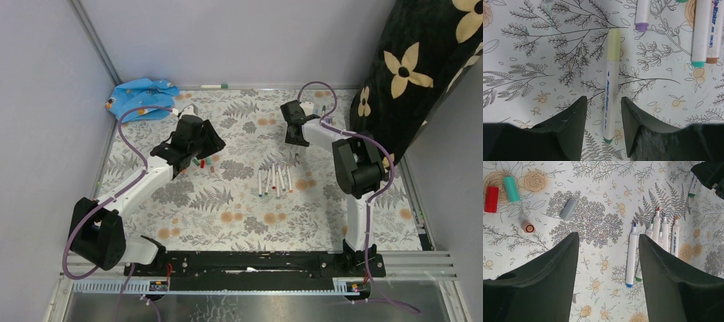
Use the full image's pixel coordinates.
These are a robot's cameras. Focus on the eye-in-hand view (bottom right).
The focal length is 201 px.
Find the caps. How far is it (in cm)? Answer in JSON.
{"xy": [491, 198], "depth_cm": 22.9}
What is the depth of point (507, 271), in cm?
25.1
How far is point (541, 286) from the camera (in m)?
0.07
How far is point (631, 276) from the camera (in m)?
0.35
